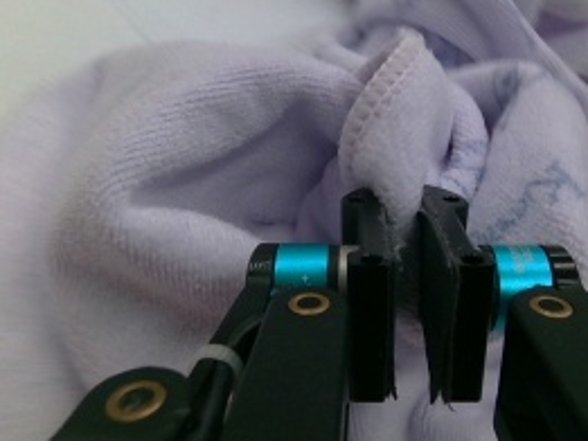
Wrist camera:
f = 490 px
Along the optical axis, pixel 1,84 is offset behind pixel 156,255 by 77 mm.
Looking through the camera, pixel 86,185 is about 99 mm away.
Pixel 30,408 lies at roughly 122 mm from the camera.
Pixel 185,205 sits 119 mm from the camera.
The distance between the lens and pixel 131,14 is 213 mm.
Pixel 201,277 appears at a camera distance of 99 mm.
